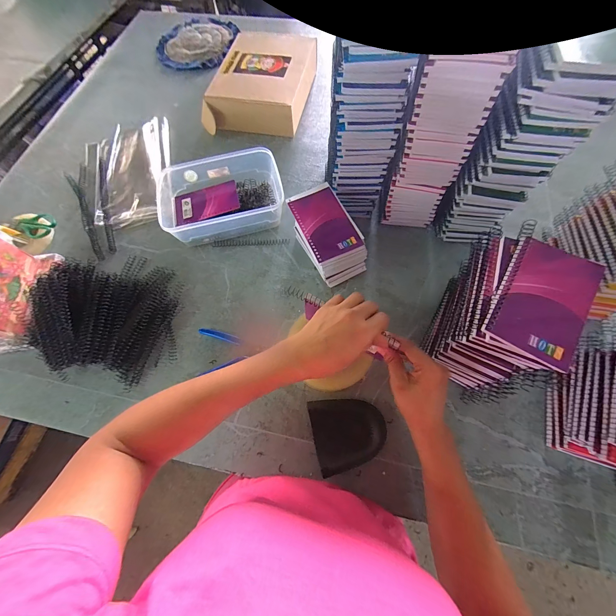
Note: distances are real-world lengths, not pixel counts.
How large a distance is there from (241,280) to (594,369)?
21.73 inches

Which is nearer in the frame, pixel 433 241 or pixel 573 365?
pixel 573 365

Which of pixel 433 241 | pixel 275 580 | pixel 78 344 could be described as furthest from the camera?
pixel 433 241

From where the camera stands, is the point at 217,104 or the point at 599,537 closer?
the point at 599,537

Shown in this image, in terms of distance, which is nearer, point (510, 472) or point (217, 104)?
point (510, 472)

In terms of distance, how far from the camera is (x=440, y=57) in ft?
0.962

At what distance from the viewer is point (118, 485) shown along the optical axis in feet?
0.713

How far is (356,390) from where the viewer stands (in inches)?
16.70

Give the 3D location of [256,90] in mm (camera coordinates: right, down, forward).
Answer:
(-118, -502, 606)

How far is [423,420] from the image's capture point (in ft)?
0.948

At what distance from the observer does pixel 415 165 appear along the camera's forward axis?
0.414m

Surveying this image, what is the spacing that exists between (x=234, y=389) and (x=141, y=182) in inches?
23.65

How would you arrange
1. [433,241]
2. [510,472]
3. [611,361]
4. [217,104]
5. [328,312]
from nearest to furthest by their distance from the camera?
1. [328,312]
2. [611,361]
3. [510,472]
4. [433,241]
5. [217,104]

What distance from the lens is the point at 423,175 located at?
0.426 meters

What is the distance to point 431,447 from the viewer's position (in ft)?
0.953

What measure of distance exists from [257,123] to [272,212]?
0.918ft

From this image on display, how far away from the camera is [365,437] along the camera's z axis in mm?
374

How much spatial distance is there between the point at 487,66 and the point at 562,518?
57.0cm

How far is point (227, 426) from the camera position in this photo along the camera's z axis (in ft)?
1.350

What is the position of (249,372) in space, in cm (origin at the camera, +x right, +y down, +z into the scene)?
(-5.9, 6.4, 26.2)

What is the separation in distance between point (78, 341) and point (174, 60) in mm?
895

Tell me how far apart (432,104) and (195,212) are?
442 millimetres

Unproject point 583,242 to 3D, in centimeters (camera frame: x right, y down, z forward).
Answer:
(44.3, -10.5, 42.3)
